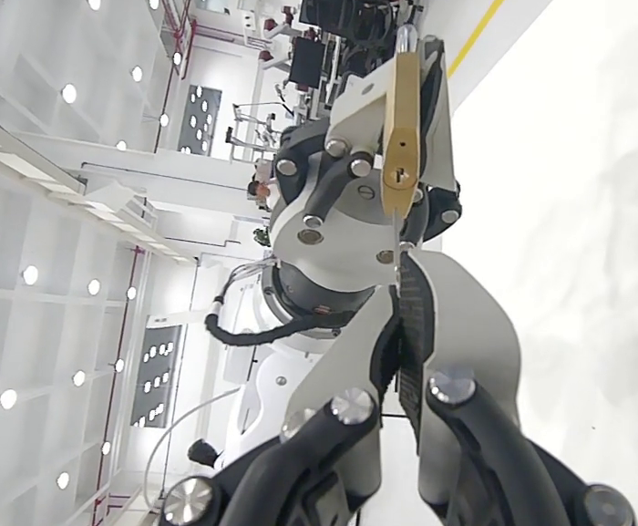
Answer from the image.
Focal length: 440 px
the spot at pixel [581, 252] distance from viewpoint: 33.5 cm
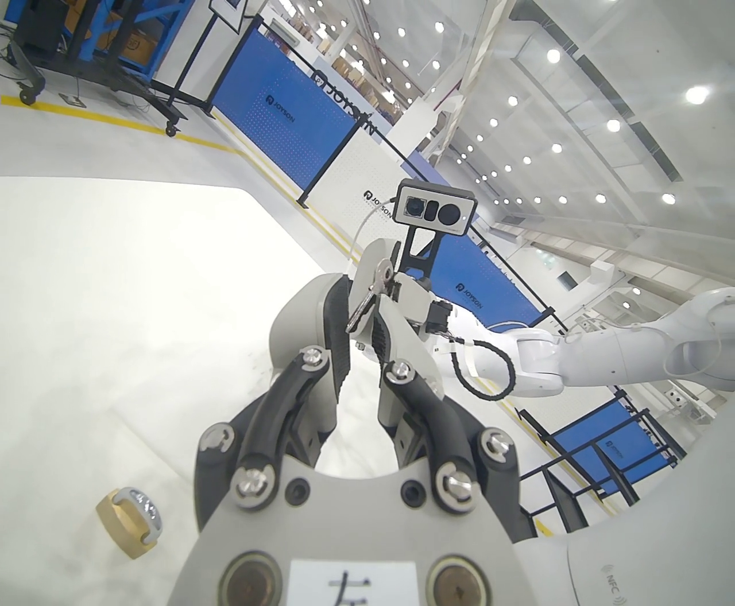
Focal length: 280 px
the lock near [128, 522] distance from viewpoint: 16.0 cm
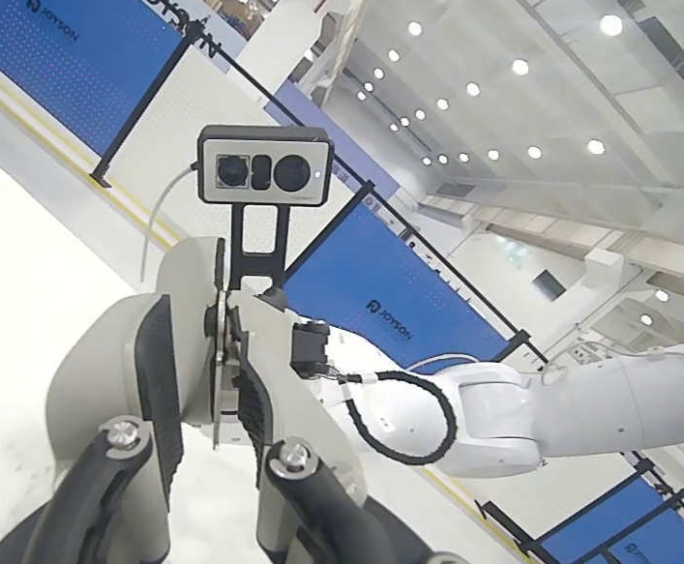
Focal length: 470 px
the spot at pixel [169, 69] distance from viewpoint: 277.1 cm
